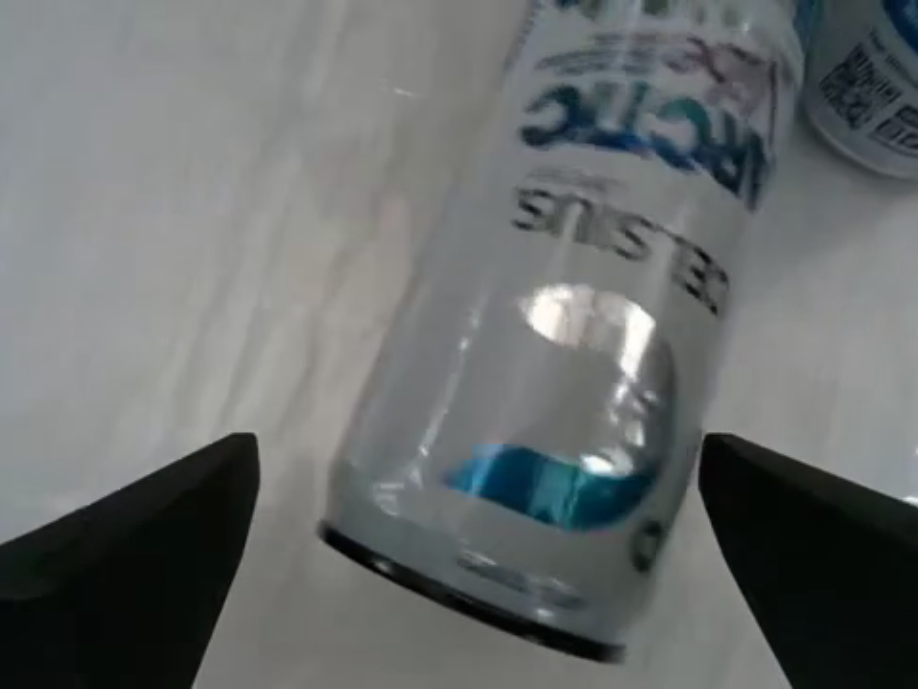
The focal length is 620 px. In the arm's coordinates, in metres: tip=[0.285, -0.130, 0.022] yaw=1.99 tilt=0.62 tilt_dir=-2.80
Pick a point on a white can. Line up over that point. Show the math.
White can: pixel (915, 83)
Where the gripper would land: (456, 470)
Gap right in the picture ≈ 0.091 m
Gap up in the picture ≈ 0.074 m
Picture right, in the arm's axes = (cos(yaw), sin(yaw)) = (cos(1.99), sin(1.99)) = (-0.407, 0.913)
Picture up, in the arm's axes = (-sin(yaw), cos(yaw)) = (-0.913, -0.407)
Move = gap right * picture right + gap up * picture up = 0.091 * (-0.407, 0.913) + 0.074 * (-0.913, -0.407) = (-0.105, 0.053) m
Target = tip + move = (0.285, -0.130) + (-0.105, 0.053) = (0.180, -0.077) m
Length of the move = sqrt((-0.105)^2 + 0.053^2) = 0.118 m
Lined up already (within 0.02 m)? 0.118 >= 0.02, so no
